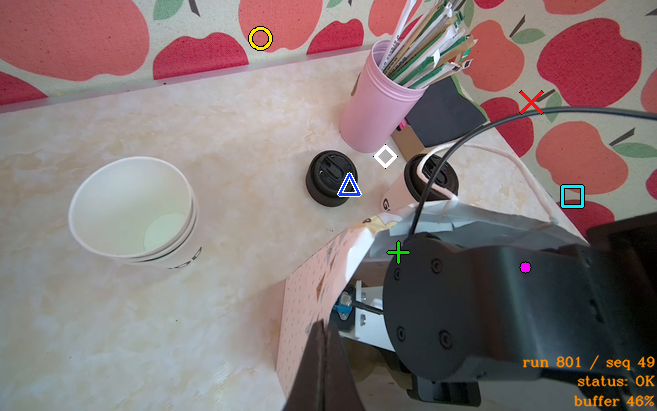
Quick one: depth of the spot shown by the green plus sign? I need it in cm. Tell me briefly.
Estimated at 13.2 centimetres.
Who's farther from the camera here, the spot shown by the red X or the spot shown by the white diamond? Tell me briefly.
The spot shown by the red X is more distant.
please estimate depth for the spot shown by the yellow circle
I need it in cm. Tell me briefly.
48.3 centimetres from the camera.
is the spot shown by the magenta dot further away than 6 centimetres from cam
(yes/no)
yes
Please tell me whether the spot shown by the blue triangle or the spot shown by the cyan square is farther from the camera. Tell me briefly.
The more distant is the spot shown by the cyan square.
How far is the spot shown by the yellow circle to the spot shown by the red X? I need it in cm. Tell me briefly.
I get 71.2 centimetres.
